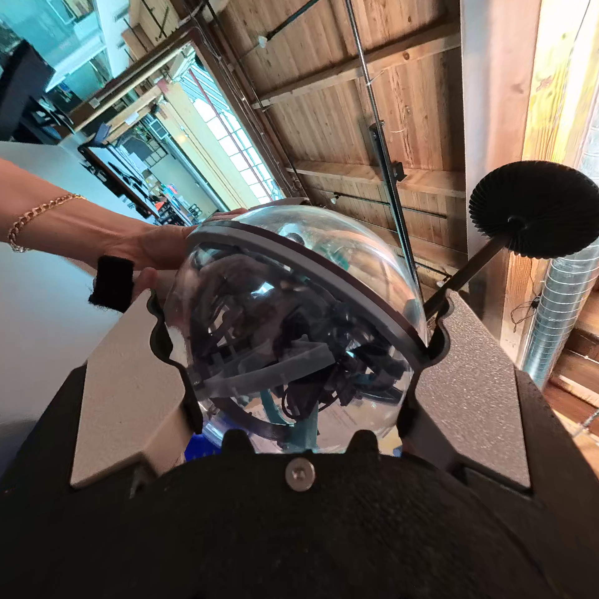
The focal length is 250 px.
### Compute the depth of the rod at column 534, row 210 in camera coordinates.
86.0 centimeters.

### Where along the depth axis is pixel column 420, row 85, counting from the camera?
242.4 centimeters.

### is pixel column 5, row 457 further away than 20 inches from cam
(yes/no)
No.

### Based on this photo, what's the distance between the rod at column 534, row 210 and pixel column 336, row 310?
113.6 centimeters.

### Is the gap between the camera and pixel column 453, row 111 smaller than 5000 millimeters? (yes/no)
Yes.

